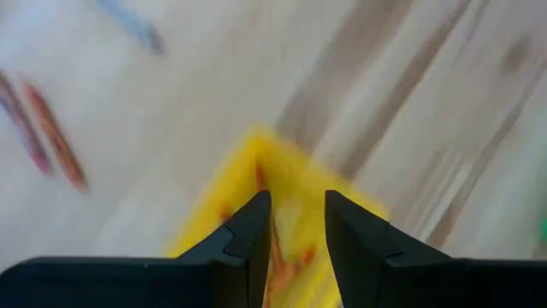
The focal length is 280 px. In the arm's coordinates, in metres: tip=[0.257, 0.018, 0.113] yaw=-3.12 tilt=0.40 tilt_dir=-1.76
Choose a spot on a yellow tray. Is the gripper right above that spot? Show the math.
Yellow tray: at (268, 162)
Spot straight below the gripper: (274, 185)
Gap right in the image ≈ -0.005 m
Gap up in the image ≈ 0.019 m
Image right, in the arm's axes = (cos(yaw), sin(yaw)) = (cos(-3.12), sin(-3.12)) = (-1.000, -0.022)
Image up, in the arm's axes = (-sin(yaw), cos(yaw)) = (0.022, -1.000)
Move = gap right × image right + gap up × image up = -0.005 × (-1.000, -0.022) + 0.019 × (0.022, -1.000) = (0.005, -0.019) m
Goal = tip + move = (0.257, 0.018) + (0.005, -0.019) = (0.262, -0.001) m
Distance to move = √(0.005² + (-0.019)²) = 0.01965 m
Lined up (within 0.02 m)? 0.01965 < 0.02, so yes
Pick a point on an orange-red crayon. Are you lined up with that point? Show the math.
Orange-red crayon: at (49, 127)
Spot straight below the gripper: (274, 185)
Gap right in the image ≈ -0.181 m
Gap up in the image ≈ 0.047 m
Image right, in the arm's axes = (cos(yaw), sin(yaw)) = (cos(-3.12), sin(-3.12)) = (-1.000, -0.022)
Image up, in the arm's axes = (-sin(yaw), cos(yaw)) = (0.022, -1.000)
Move = gap right × image right + gap up × image up = -0.181 × (-1.000, -0.022) + 0.047 × (0.022, -1.000) = (0.182, -0.043) m
Goal = tip + move = (0.257, 0.018) + (0.182, -0.043) = (0.439, -0.025) m
Distance to move = √(0.182² + (-0.043)²) = 0.187 m
Lined up (within 0.02 m)? 0.187 ≥ 0.02, so no
